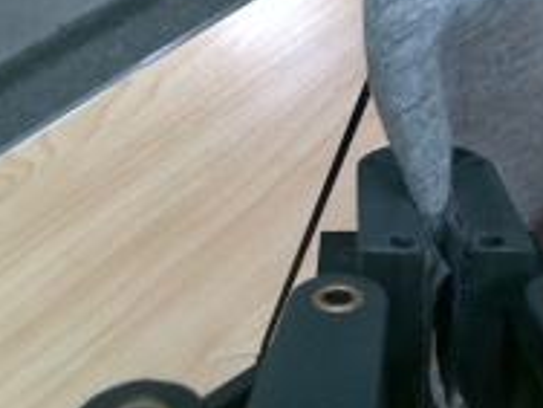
[request] In terms of distance to the camera, which is greater: the spot at pixel [1, 331] or the spot at pixel [414, 94]?
[reply] The spot at pixel [1, 331].
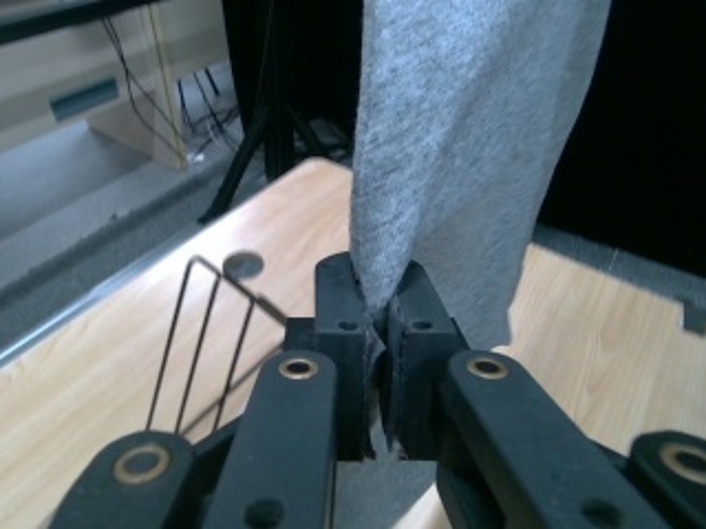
[request] In terms of distance to the camera, which is greater: the spot at pixel [16, 287] or the spot at pixel [371, 316]?
[reply] The spot at pixel [16, 287].
